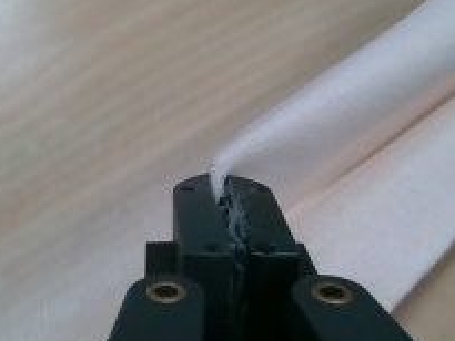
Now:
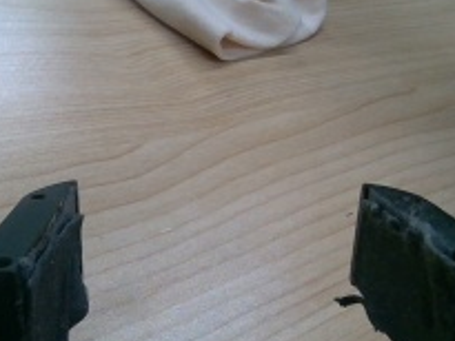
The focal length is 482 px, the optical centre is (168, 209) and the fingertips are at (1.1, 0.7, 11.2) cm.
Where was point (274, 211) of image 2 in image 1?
[141, 107]
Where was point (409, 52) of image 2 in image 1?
out of view
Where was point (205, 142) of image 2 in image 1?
[74, 50]
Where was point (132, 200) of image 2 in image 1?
out of view
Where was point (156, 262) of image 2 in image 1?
[22, 179]
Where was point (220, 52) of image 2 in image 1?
out of view
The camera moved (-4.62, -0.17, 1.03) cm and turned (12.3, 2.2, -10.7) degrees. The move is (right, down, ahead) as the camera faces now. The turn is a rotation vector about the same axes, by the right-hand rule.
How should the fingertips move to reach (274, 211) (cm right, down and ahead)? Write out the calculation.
In image 1: (141, 107)
Lens distortion: small
Without the rotation = (141, 107) rotated by (-12.3, -2.2, 10.7) degrees = (133, 206)
Parallax in x = 133 - 274 = -141 px
Pixels from centre = 133 - 168 = -35 px
Depth = (focal length × move right - pixels from centre × move ahead) / parallax = (482 × (-4.62) - (-35) × 1.03) / (-141) = (-2226.84 - (-36.05)) / (-141) = -2190.79 / (-141) = 15.5 cm
Right of the camera = (x - centre x) × depth / focal length = (274 - 168) × 15.5 / 482 = 3.4 cm
Down from the camera = (y - centre y) × depth / focal length = (211 - 209) × 15.5 / 482 = 0.1 cm
Offset = (right, down, depth) - fingertips = (3.4, 0.1, 15.5) - (1.1, 0.7, 11.2) = (2.3, -0.6, 4.3) cm
Would the fingertips close on that exact spot? no
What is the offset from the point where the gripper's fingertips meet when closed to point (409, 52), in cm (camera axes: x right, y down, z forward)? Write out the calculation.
In image 1: out of view, so can't triangulate
Depth by eye ≈ 26.8 cm
Right of the camera ≈ 13.5 cm
Down from the camera ≈ -8.9 cm
Offset = (right, down, depth) - fingertips = (13.5, -8.9, 26.8) - (1.1, 0.7, 11.2) = (12.4, -9.6, 15.6) cm
Would the fingertips close on that exact spot? no
